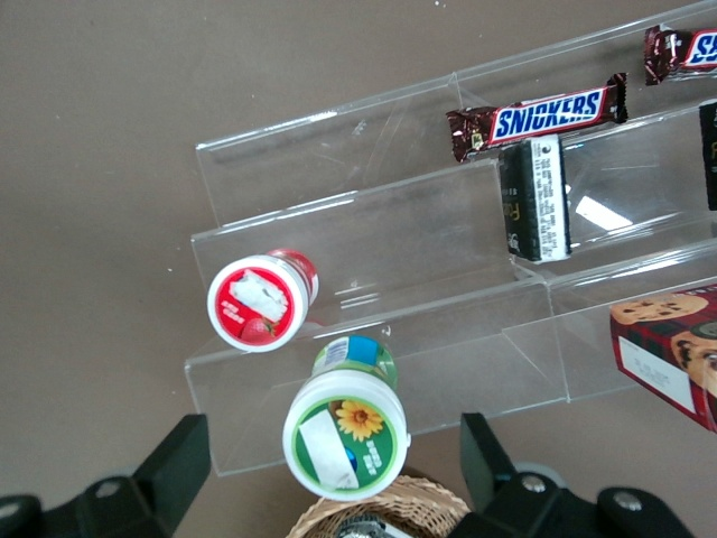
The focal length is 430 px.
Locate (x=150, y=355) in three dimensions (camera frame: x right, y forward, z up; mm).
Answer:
(-214, 430, -86)

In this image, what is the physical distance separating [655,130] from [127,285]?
514mm

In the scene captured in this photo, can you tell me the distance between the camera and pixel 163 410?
1.433 feet

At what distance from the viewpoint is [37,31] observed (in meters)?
0.395

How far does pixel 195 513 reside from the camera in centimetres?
45.0

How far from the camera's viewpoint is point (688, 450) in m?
0.424

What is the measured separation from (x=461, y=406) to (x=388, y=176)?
21.8cm

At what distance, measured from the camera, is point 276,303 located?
243mm

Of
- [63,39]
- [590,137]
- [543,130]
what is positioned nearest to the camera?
[543,130]

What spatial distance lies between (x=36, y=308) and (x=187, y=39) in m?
0.302

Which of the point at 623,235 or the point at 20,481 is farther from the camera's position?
the point at 20,481

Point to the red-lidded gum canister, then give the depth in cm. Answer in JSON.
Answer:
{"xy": [257, 302], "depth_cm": 24.3}

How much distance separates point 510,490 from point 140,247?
413mm

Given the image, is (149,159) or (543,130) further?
(149,159)

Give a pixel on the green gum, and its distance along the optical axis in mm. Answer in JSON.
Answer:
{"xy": [344, 430], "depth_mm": 184}

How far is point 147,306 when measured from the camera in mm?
424

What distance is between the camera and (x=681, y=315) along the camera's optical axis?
8.60 inches

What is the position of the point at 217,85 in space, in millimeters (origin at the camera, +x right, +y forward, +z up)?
(-134, 396, 170)

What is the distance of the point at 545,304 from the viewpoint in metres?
0.267
